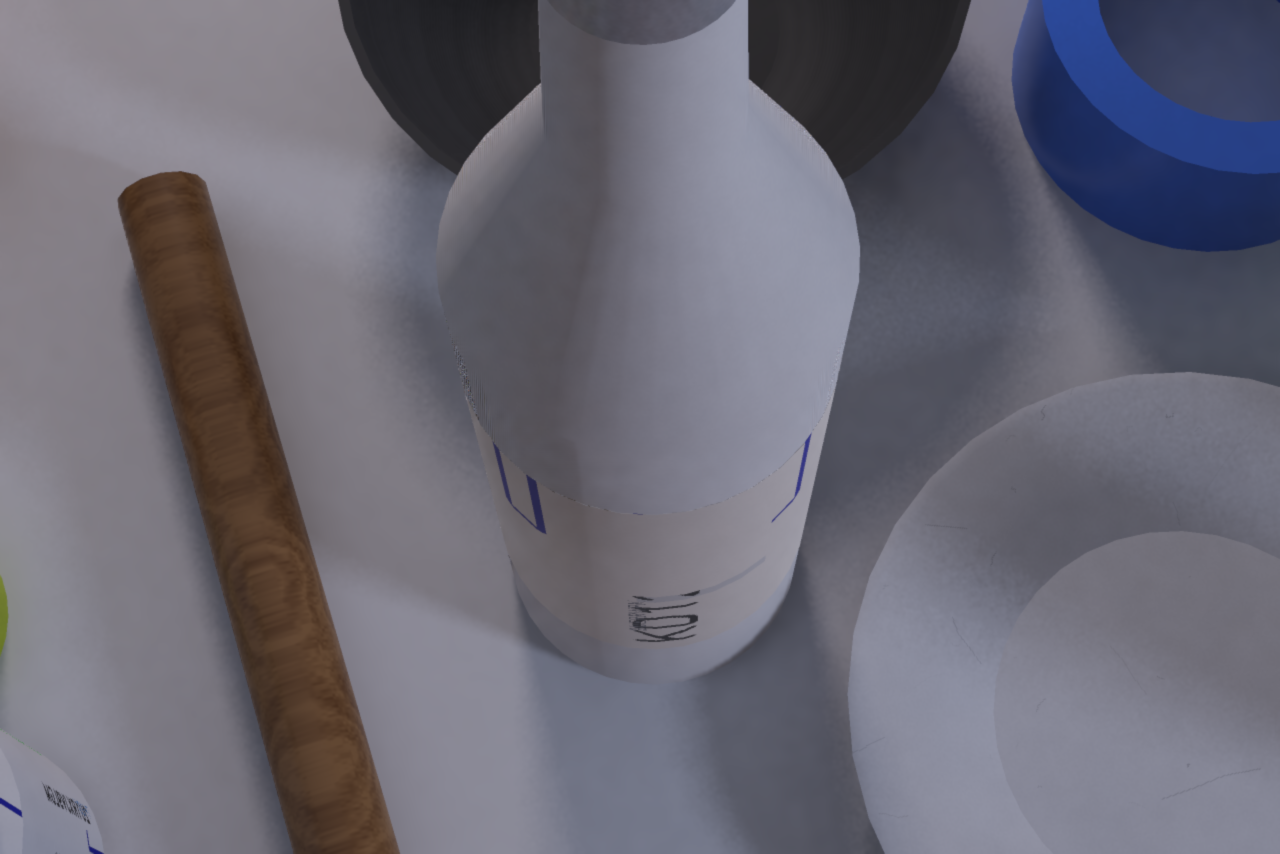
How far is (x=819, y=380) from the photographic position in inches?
14.08

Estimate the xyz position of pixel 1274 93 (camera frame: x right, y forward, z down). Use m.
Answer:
(0.182, 0.579, -0.096)

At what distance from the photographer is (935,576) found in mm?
517

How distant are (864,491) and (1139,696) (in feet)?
0.291

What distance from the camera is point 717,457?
1.170 ft

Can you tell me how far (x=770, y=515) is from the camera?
1.354ft

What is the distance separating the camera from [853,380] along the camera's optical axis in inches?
21.69

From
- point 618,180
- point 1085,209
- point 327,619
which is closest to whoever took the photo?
point 618,180

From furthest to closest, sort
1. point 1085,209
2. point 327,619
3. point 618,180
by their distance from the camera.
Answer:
1. point 1085,209
2. point 327,619
3. point 618,180

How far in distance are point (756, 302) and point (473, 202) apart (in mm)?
52

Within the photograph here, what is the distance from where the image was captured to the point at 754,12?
0.585m

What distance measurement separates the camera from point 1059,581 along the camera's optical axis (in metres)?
0.527

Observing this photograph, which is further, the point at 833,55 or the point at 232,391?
the point at 833,55

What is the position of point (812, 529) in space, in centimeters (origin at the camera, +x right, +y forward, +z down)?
(4.6, 53.7, 2.7)

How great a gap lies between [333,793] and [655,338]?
207mm

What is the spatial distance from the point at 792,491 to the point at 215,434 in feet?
0.584

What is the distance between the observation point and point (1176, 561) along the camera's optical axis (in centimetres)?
52.8

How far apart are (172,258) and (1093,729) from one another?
10.66 inches

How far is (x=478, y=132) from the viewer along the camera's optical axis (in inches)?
21.92

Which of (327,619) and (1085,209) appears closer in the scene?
(327,619)

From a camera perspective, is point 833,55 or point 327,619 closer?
point 327,619

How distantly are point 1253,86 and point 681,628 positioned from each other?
24.7 cm

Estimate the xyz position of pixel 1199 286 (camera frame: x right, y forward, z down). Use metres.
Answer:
(0.155, 0.559, -0.039)
